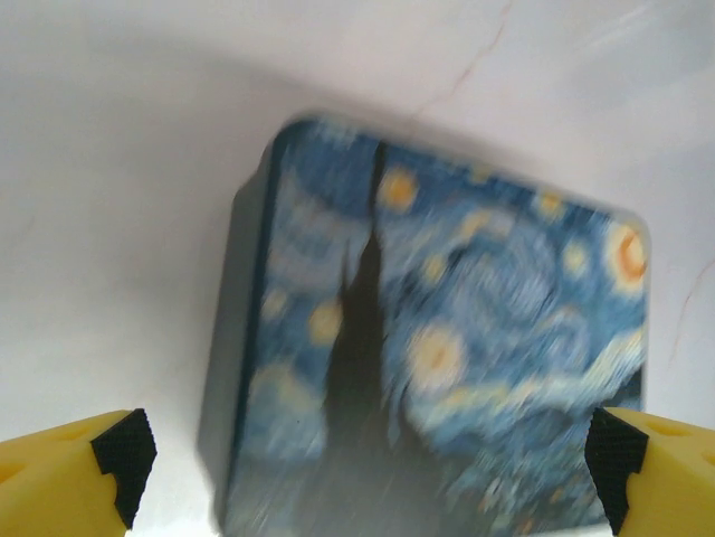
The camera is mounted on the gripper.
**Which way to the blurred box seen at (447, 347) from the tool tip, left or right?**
Looks like right.

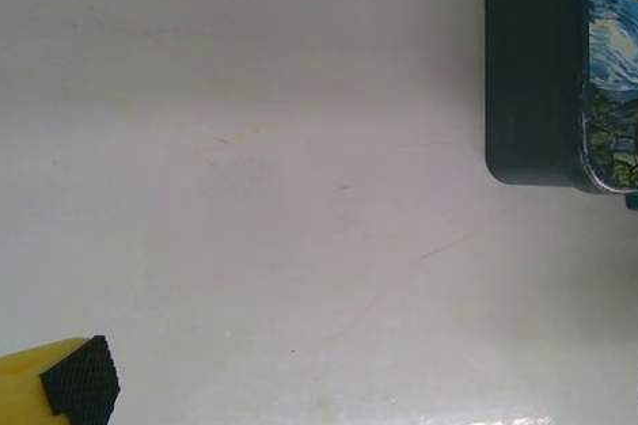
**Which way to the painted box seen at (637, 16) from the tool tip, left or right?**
Looks like right.

